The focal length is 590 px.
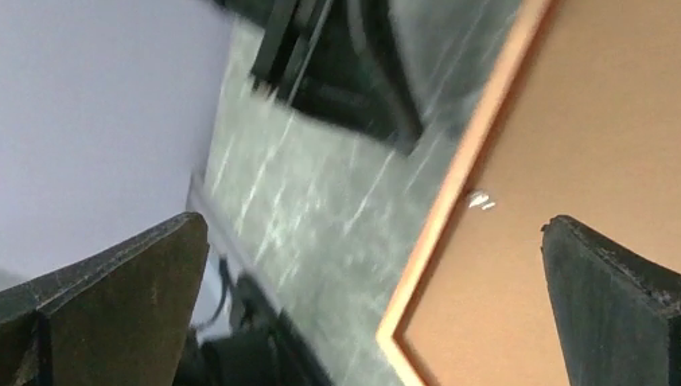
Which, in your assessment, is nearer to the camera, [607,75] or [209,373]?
[607,75]

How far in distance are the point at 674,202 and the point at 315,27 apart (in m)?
0.192

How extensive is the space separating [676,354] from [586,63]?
0.232 meters

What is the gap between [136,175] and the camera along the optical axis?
28.90 inches

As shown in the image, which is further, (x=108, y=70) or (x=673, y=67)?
(x=108, y=70)

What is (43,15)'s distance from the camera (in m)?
0.591

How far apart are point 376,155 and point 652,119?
0.708ft

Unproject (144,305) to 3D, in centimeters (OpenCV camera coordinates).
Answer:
(-3.7, 2.2, 11.8)

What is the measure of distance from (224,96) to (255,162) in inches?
4.62

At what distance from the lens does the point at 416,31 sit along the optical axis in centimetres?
39.1

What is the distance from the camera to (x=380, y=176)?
429 mm

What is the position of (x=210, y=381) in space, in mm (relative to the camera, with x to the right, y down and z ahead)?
(-106, 155, 507)

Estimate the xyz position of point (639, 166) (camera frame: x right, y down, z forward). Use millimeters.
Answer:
(138, -12, 256)

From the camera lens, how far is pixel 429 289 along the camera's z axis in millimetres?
382

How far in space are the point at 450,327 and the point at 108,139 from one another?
0.487 m

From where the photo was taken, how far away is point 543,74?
30.0cm

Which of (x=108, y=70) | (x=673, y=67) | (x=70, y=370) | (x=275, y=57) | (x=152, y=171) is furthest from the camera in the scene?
(x=152, y=171)

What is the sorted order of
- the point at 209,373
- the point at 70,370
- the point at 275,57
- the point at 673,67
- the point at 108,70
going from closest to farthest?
the point at 70,370 < the point at 673,67 < the point at 275,57 < the point at 209,373 < the point at 108,70

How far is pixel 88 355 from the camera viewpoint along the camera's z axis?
0.324 feet

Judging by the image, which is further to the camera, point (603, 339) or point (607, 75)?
point (607, 75)

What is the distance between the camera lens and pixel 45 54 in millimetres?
611

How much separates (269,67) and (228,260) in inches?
15.46

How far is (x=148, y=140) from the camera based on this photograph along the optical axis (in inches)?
28.18
